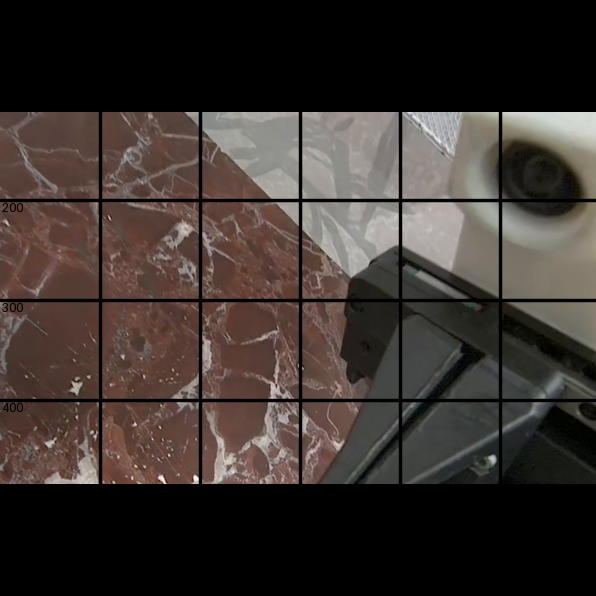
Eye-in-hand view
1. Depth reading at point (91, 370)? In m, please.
0.370m
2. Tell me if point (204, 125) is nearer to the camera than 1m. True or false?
true
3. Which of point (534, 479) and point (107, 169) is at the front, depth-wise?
point (534, 479)
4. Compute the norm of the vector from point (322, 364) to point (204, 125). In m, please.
0.425m
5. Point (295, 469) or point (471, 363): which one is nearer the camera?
point (471, 363)
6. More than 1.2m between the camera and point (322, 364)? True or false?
false
